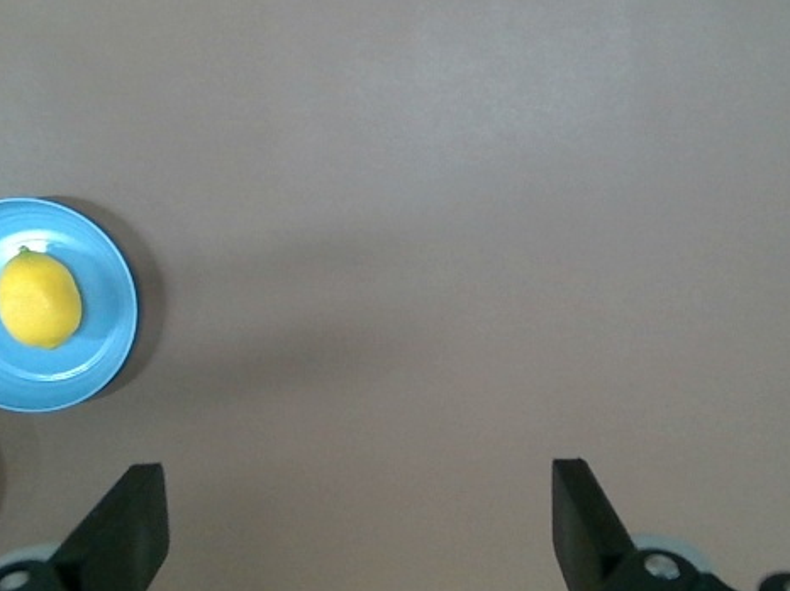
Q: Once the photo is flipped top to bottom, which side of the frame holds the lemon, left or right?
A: left
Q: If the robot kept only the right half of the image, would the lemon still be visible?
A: no
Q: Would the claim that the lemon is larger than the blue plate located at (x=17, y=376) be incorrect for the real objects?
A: yes
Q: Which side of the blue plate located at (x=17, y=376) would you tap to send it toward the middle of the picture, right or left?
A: left
